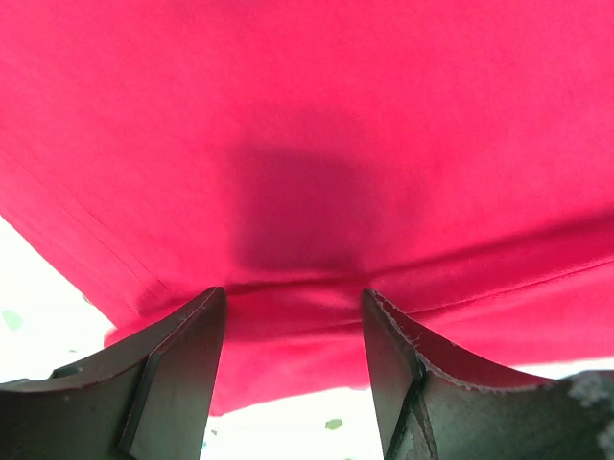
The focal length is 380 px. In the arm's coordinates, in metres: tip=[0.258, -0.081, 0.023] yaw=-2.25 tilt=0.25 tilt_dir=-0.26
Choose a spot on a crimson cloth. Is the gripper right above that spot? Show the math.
Crimson cloth: at (293, 153)
Going straight down, the gripper lands at: (294, 282)
Gap right in the image ~ 0.000 m
Gap up in the image ~ 0.054 m
Image right, in the arm's axes = (cos(yaw), sin(yaw)) = (cos(-2.25), sin(-2.25)) = (-0.628, -0.778)
Image up, in the arm's axes = (-sin(yaw), cos(yaw)) = (0.778, -0.628)
Move = gap right * image right + gap up * image up = 0.000 * (-0.628, -0.778) + 0.054 * (0.778, -0.628) = (0.042, -0.034) m
New position = tip + move = (0.258, -0.081) + (0.042, -0.034) = (0.300, -0.115) m
Distance to move = sqrt(0.042**2 + (-0.034)**2) = 0.054 m
Lined up (within 0.02 m)? 0.054 >= 0.02, so no
